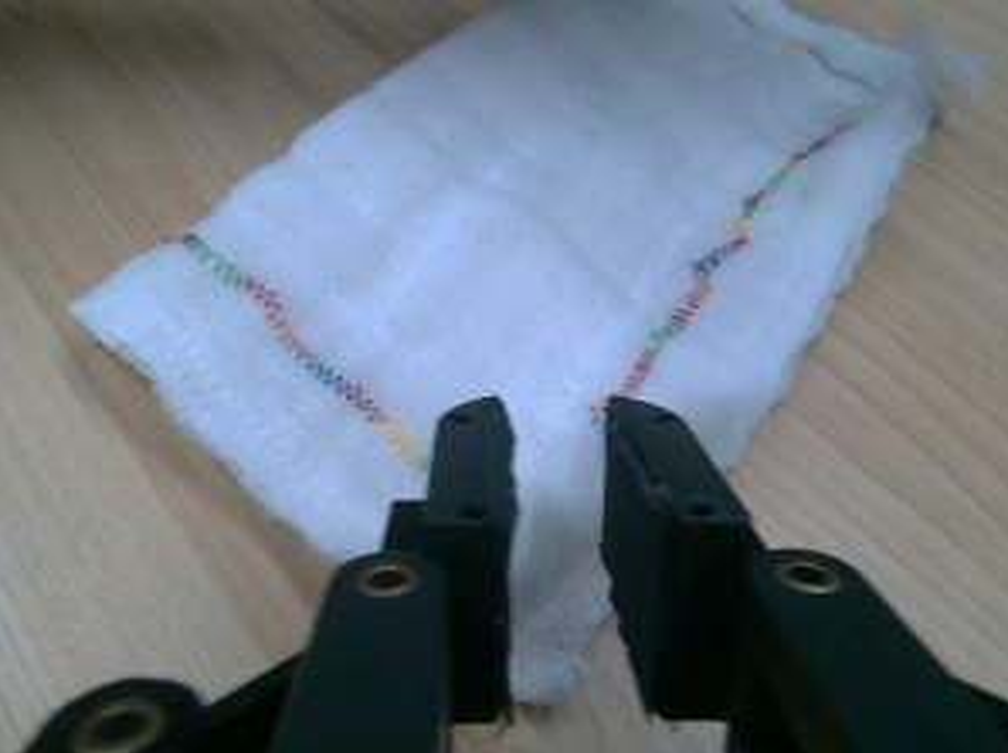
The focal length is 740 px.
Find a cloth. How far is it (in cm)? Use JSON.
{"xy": [558, 228], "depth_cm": 19.6}
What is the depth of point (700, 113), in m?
0.236
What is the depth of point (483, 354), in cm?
17.0
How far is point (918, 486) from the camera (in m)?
0.179
